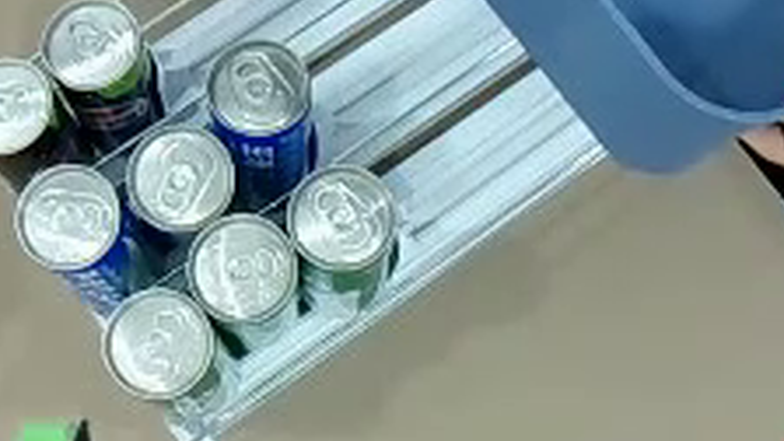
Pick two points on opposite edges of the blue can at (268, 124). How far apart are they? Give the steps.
True span ~ 4.6 cm
Opposite edges: (214, 129), (308, 121)
Apparent span = sqrt((308 - 214)**2 + (129 - 121)**2) = 94 px
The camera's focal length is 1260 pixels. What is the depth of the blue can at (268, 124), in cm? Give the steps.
Distance from the camera = focal length * true span / apparent span = 1260 * 4.6 / 94 = 61.7 cm
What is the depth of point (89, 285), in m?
0.616
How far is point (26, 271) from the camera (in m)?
0.719
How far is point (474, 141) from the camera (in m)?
0.752
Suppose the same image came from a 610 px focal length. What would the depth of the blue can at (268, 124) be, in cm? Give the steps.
Distance from the camera = focal length * true span / apparent span = 610 * 4.6 / 94 = 29.9 cm
